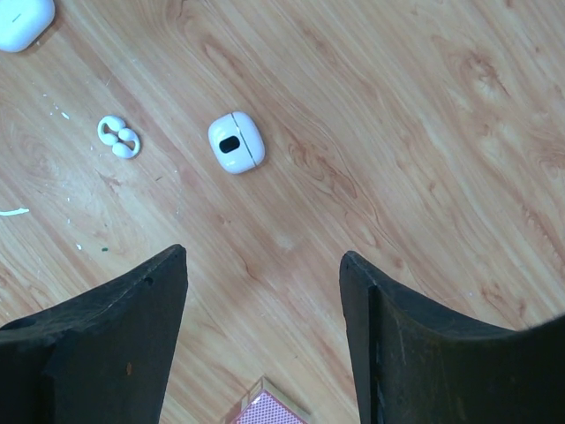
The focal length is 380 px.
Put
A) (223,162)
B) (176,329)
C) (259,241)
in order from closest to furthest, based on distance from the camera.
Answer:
(176,329)
(223,162)
(259,241)

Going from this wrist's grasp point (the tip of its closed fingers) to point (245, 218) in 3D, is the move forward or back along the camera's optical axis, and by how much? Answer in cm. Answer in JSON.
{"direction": "forward", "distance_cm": 22.4}

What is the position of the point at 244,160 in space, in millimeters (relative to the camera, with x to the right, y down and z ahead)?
(-35, -47, 345)

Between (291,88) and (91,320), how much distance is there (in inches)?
12.71

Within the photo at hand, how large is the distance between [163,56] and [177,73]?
21mm

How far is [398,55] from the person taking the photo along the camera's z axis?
0.367 meters

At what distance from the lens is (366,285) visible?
103 mm

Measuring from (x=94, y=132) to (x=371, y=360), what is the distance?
348 millimetres

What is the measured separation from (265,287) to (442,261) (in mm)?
182

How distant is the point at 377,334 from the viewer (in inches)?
3.65

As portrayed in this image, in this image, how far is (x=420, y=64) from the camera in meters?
0.369

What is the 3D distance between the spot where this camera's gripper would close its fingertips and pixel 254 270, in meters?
0.233

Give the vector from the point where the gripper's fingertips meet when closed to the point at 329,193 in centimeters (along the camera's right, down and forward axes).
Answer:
(5.4, -3.6, 22.6)

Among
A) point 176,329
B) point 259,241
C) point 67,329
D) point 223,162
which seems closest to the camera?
point 67,329

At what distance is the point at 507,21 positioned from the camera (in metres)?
0.370

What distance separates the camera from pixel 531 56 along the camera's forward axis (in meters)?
0.374

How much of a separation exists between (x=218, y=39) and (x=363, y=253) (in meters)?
0.251

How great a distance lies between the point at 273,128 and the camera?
1.204 ft

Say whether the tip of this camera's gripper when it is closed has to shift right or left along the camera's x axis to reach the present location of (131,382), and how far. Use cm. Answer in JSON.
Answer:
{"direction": "left", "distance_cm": 2.9}

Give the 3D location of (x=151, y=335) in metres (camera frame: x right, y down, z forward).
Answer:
(-0.037, 0.035, 0.106)

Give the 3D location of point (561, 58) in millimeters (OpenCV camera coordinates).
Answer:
(278, -152, 376)

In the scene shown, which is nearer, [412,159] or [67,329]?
[67,329]

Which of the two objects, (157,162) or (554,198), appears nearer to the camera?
(157,162)

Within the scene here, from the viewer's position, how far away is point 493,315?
0.395 m

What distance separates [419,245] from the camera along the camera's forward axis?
38.5 cm

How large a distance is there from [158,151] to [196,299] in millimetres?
150

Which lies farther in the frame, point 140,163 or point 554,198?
point 554,198
